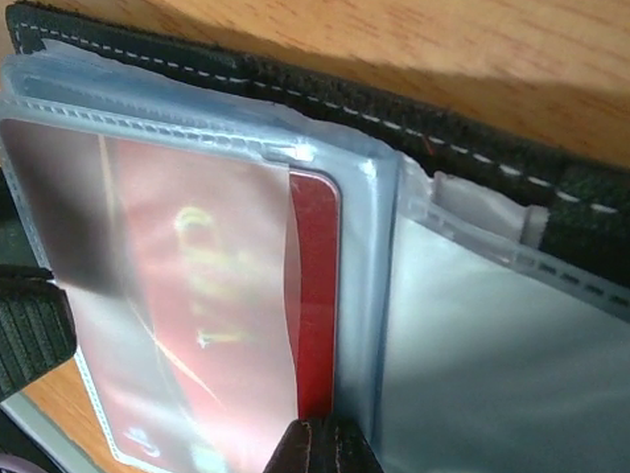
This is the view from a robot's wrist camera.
(1) Which one is closer up, pixel (225, 457) or pixel (525, 266)? Reply in plain English.
Solution: Comparing how far pixel (225, 457) and pixel (525, 266) are from the camera, the nearer is pixel (525, 266).
(2) For this image, is pixel (266, 124) less than 5 cm away from the camera? Yes or no?
Solution: No
(3) I need to know which is nearer the camera, pixel (60, 375) or pixel (144, 279). Reply in plain English.
Solution: Checking pixel (60, 375) against pixel (144, 279), the one with less depth is pixel (144, 279).
(4) How far back from the lens is pixel (275, 410)? Reply in plain English.
Solution: The distance from the camera to pixel (275, 410) comes out to 9.0 cm.
